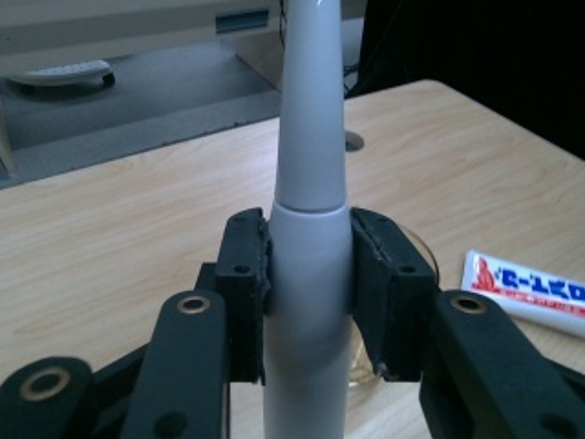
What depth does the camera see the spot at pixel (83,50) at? 116.7 cm
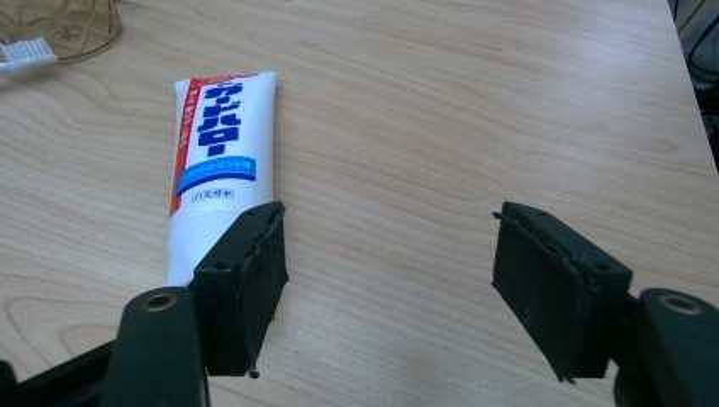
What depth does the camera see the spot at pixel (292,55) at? 25.9 cm
